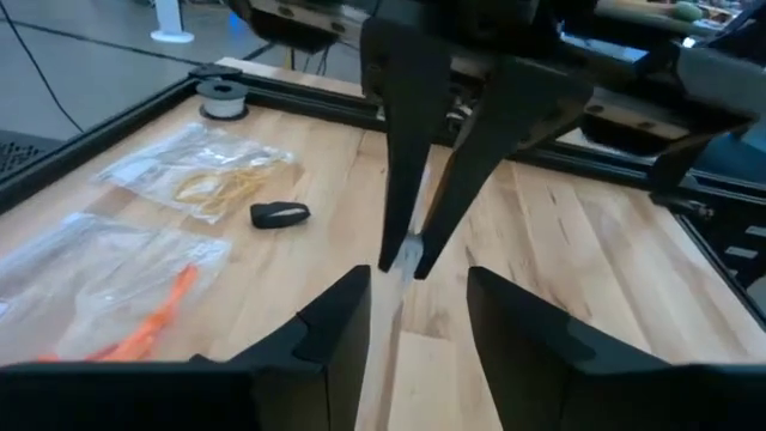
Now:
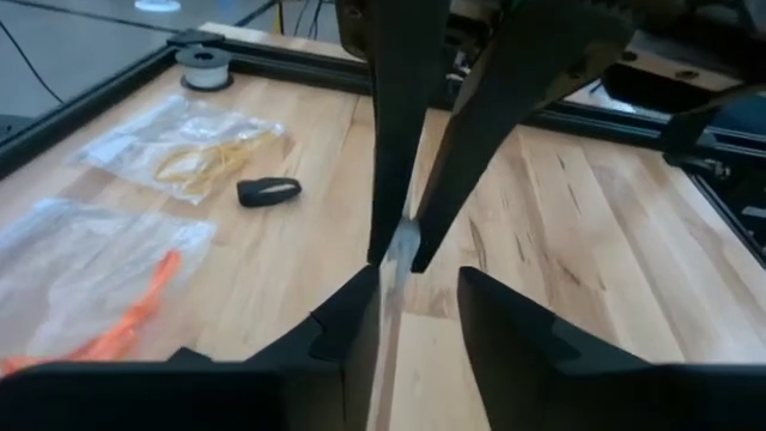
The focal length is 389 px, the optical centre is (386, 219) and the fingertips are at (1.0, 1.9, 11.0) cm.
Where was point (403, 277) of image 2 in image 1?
[406, 285]
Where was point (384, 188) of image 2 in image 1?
[395, 206]
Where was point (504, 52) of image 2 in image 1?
[490, 103]
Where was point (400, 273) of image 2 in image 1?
[404, 281]
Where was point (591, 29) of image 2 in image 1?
[558, 88]
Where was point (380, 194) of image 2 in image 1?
[391, 211]
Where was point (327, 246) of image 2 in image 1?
[333, 266]
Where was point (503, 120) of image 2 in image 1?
[489, 155]
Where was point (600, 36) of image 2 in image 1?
[566, 93]
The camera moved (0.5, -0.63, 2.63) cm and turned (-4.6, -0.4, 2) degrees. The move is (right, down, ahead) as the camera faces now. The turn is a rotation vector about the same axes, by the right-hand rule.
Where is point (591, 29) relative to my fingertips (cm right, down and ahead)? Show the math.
Same point in image 1: (558, 88)
Lens distortion: small
Corrected for the turn = (558, 88) rotated by (4.6, 0.4, -2) degrees = (561, 45)
Shift in x = 561 - 591 = -30 px
Pixels from centre = 561 - 386 = 175 px
Depth = (focal length × move right - pixels from centre × move ahead) / shift = (389 × 0.5 - 175 × 2.63) / (-30) = (194.5 - 460.25) / (-30) = -265.75 / (-30) = 8.9 cm
Right of the camera = (x - centre x) × depth / focal length = (591 - 386) × 8.9 / 389 = 4.7 cm
Down from the camera = (y - centre y) × depth / focal length = (29 - 219) × 8.9 / 389 = -4.3 cm
From the fingertips = (right, down, depth) - fingertips = (4.7, -4.3, 8.9) - (1.0, 1.9, 11.0) = (3.7, -6.2, -2.1) cm
Between the fingers? no
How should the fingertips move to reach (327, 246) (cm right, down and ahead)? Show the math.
Same point in image 1: (333, 266)
Lens distortion: small, but the shift is too small to rely on once the turn is undone
Depth ≈ 33.1 cm
Right of the camera = (x - centre x) × depth / focal length = (327 - 386) × 33.1 / 389 = -5.0 cm
Down from the camera = (y - centre y) × depth / focal length = (246 - 219) × 33.1 / 389 = 2.3 cm
From the fingertips = (right, down, depth) - fingertips = (-5.0, 2.3, 33.1) - (1.0, 1.9, 11.0) = (-6.0, 0.4, 22.1) cm
Between the fingers? no
